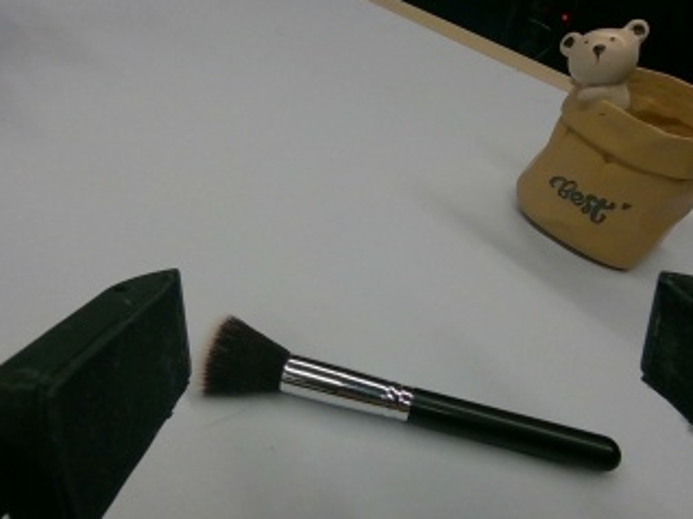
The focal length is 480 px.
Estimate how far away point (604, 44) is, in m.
0.198
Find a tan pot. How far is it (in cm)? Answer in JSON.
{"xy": [628, 182], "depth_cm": 21.1}
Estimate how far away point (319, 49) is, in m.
0.417
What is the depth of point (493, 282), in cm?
22.7
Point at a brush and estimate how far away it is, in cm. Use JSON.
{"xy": [393, 400], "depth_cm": 16.3}
